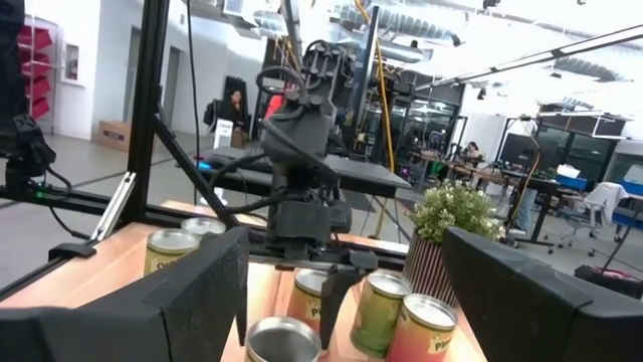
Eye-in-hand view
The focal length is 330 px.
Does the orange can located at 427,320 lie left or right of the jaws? right
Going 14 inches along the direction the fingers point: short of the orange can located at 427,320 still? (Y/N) N
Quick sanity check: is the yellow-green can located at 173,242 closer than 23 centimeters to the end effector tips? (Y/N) N
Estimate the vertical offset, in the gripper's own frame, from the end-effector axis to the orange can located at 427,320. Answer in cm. down by 22.7 centimeters
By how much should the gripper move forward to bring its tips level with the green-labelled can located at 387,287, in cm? 26.6 centimeters
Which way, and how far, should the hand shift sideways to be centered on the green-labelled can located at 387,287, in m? right by 0.081 meters
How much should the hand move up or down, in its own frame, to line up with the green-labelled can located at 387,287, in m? down by 0.231 meters
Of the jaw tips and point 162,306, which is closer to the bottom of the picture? point 162,306
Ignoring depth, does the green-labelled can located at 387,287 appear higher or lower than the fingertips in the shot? lower
